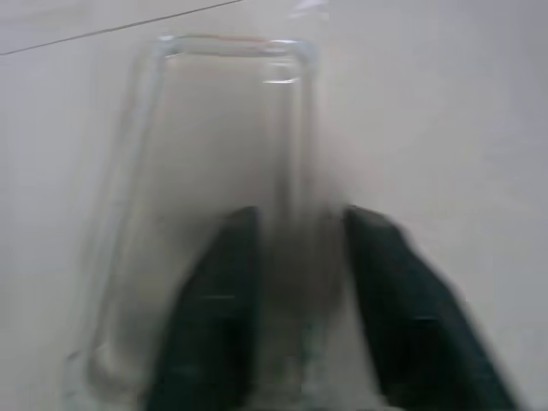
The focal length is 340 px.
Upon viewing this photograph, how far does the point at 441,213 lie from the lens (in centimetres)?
9.1

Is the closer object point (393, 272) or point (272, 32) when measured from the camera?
point (393, 272)

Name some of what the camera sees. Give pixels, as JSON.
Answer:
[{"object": "clear plastic phone case", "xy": [214, 112]}]

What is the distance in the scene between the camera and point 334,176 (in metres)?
0.10

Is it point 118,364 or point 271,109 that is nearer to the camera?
point 118,364

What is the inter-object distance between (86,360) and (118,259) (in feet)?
0.09

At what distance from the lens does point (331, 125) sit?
0.363 feet

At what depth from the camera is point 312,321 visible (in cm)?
8.8

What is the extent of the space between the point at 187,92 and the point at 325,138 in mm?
54

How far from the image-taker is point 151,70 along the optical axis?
0.12 metres

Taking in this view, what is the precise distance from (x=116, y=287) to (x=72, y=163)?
0.04m

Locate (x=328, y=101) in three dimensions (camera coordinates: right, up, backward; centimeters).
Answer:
(1.9, 3.6, -11.4)

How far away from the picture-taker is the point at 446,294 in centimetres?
7.7

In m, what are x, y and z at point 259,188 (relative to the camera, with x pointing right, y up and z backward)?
(-0.005, 0.006, -0.112)

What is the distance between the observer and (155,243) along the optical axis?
0.337 ft

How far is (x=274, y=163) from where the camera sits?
11.5cm

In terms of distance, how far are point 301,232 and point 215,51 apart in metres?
0.07
